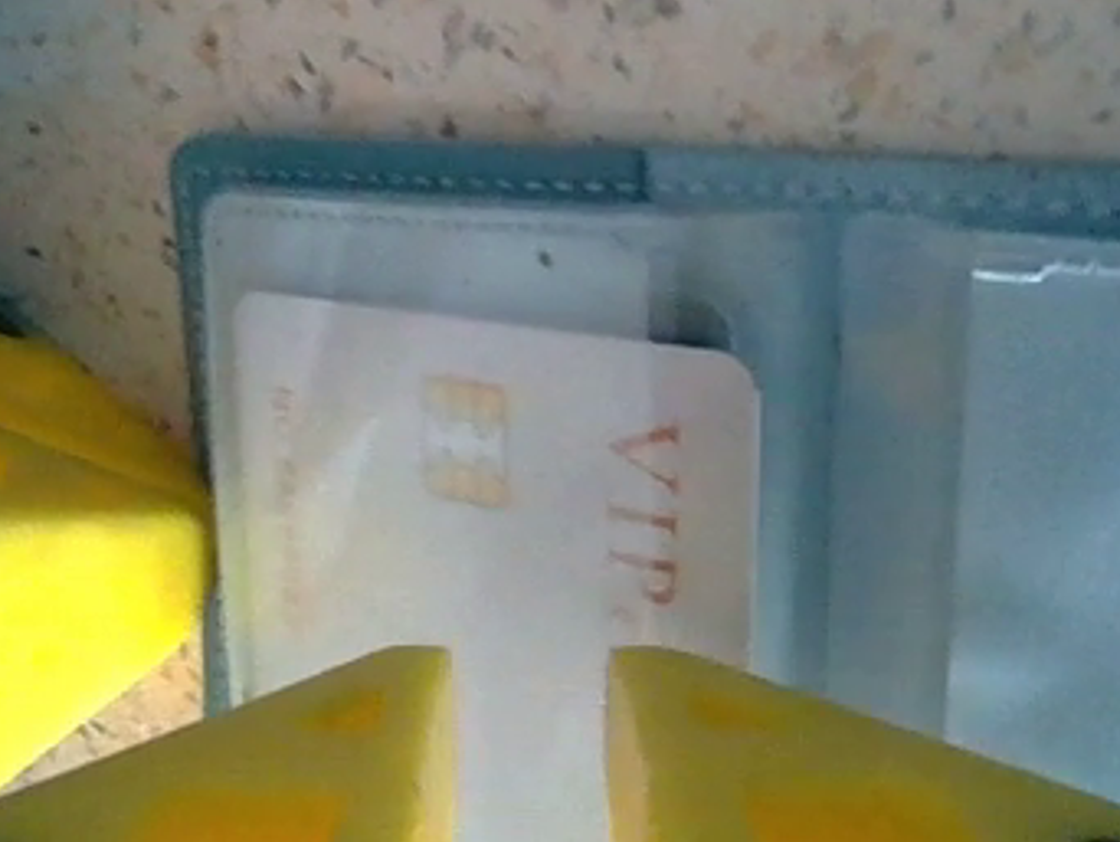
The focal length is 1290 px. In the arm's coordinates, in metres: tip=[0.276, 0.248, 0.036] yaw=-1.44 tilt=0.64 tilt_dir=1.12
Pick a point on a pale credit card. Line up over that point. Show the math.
Pale credit card: pixel (538, 483)
Spot straight below the gripper: (642, 616)
Gap right in the image ≈ -0.010 m
Gap up in the image ≈ 0.010 m
Image right, in the arm's axes = (cos(yaw), sin(yaw)) = (cos(-1.44), sin(-1.44)) = (0.130, -0.991)
Image up, in the arm's axes = (-sin(yaw), cos(yaw)) = (0.991, 0.130)
Move = gap right × image right + gap up × image up = -0.010 × (0.130, -0.991) + 0.010 × (0.991, 0.130) = (0.009, 0.011) m
Target = tip + move = (0.276, 0.248) + (0.009, 0.011) = (0.285, 0.259) m
Length of the move = √(0.009² + 0.011²) = 0.014 m
Lined up before moving (within 0.02 m)? 0.014 < 0.02, so yes
